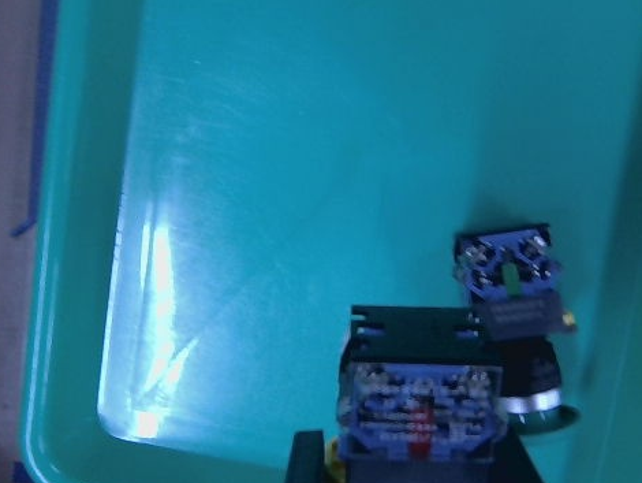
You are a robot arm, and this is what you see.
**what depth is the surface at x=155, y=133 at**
0.261 m

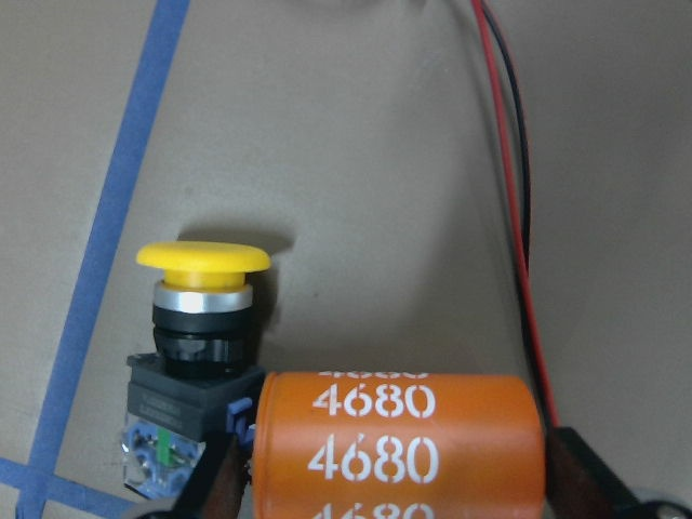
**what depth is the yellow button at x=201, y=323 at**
0.142 m

